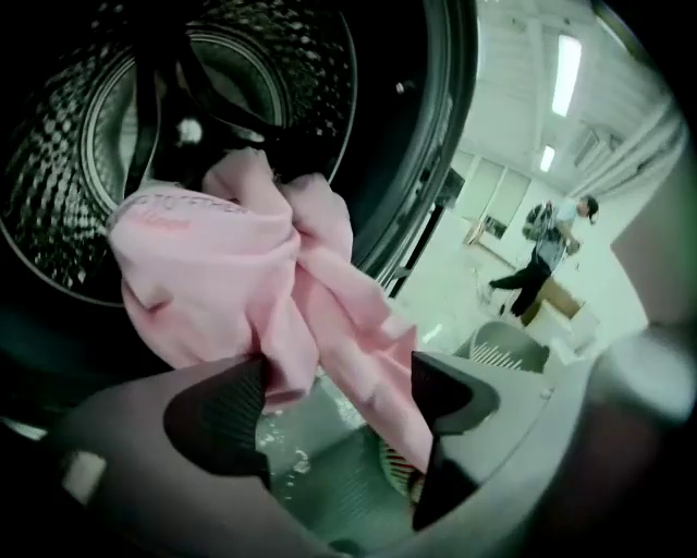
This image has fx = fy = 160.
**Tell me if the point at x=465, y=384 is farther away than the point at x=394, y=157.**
No.

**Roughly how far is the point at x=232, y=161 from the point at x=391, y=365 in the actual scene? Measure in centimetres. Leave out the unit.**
17.7

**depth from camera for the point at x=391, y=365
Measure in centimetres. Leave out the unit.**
10.3

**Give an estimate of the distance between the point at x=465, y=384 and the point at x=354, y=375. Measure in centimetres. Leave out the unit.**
7.3

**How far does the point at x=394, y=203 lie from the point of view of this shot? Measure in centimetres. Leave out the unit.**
14.9

